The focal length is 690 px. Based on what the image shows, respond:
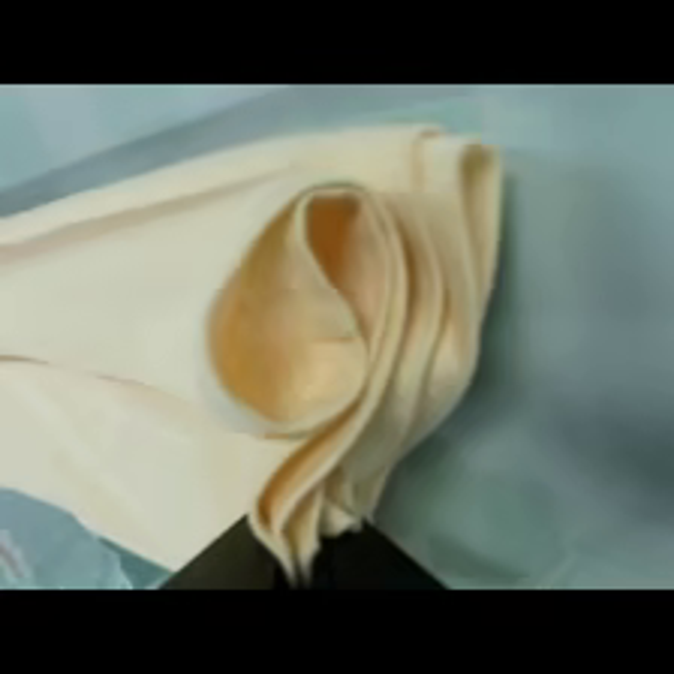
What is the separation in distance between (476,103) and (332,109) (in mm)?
34

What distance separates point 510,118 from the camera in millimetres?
121

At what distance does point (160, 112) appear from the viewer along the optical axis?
18.4cm

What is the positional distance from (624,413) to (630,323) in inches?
0.84

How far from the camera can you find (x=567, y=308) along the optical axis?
0.449 ft

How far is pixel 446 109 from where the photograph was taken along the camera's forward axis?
0.128 m

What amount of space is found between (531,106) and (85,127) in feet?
0.472

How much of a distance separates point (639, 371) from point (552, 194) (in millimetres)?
38

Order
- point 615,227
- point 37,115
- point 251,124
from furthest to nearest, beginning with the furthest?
point 37,115 > point 251,124 > point 615,227

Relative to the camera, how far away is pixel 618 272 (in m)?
0.121

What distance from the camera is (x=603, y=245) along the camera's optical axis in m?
0.120

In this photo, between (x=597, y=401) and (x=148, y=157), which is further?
(x=148, y=157)

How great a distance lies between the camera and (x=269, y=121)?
0.521 feet

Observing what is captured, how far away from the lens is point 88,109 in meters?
0.207

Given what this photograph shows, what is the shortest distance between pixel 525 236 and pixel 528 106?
0.026 m

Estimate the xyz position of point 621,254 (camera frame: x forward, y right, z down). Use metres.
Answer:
(0.119, 0.057, -0.021)

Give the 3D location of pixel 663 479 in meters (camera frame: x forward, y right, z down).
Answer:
(0.142, 0.076, 0.022)

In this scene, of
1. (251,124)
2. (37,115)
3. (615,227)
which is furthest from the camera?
(37,115)

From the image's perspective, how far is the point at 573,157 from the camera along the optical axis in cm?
11.7

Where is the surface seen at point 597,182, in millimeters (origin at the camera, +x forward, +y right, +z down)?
(116, 51, -32)

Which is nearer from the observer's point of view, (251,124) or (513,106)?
(513,106)

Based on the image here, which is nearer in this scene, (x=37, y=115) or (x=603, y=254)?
(x=603, y=254)
